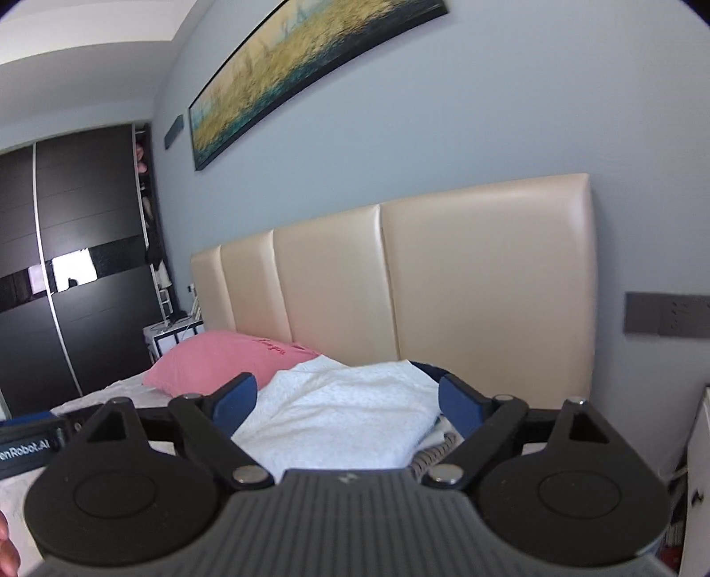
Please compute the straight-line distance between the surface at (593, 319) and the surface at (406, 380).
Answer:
~359 mm
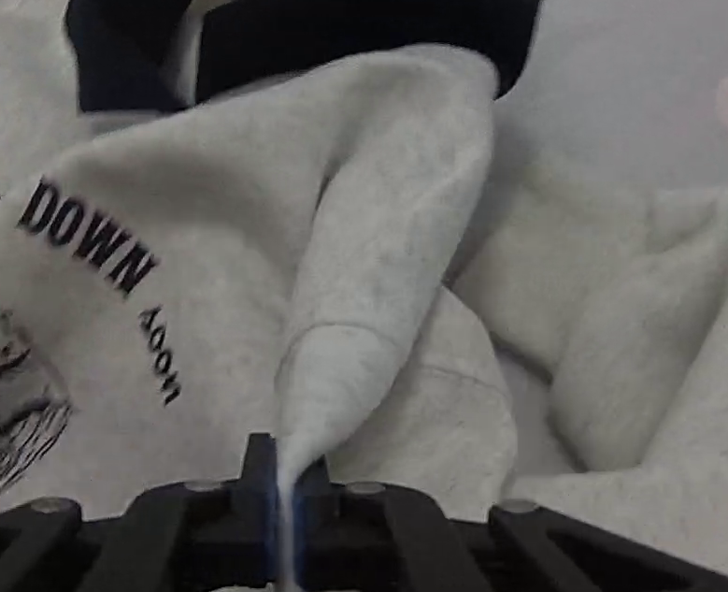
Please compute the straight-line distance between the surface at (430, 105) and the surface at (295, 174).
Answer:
~42 mm
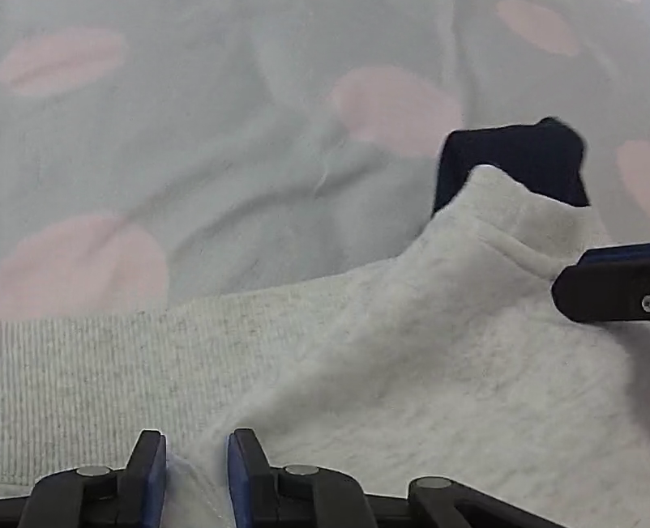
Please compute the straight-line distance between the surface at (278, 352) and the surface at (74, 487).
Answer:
~80 mm
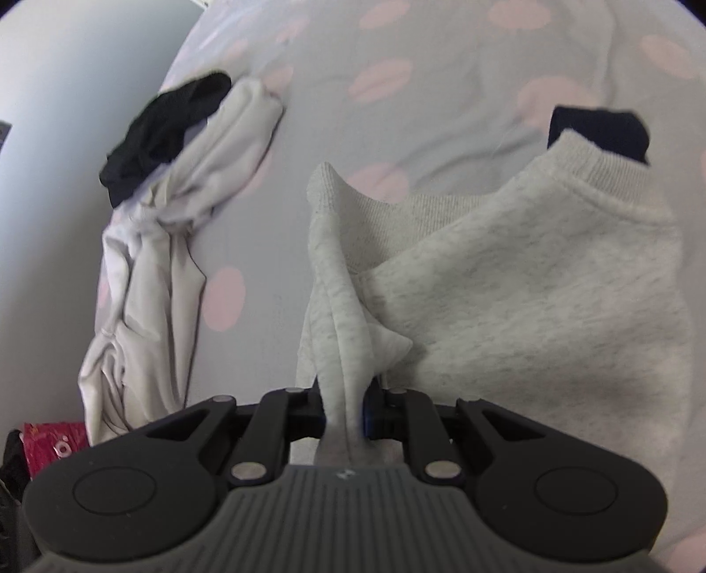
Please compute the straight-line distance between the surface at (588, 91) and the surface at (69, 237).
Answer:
~1665 mm
